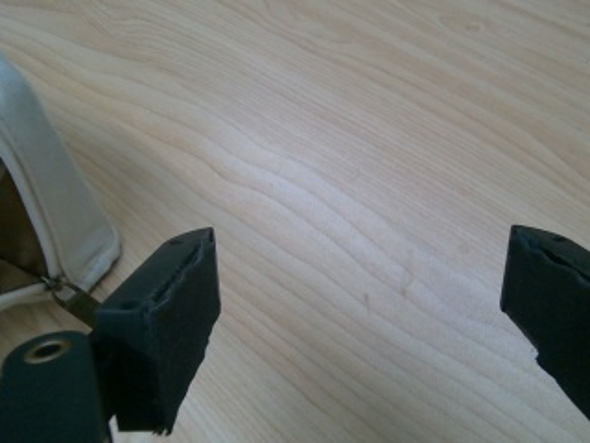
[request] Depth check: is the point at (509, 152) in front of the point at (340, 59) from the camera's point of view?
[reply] yes
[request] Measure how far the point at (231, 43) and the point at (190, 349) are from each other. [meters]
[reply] 0.236
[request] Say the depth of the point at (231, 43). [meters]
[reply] 0.267
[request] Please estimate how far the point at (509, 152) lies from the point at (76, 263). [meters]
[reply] 0.216
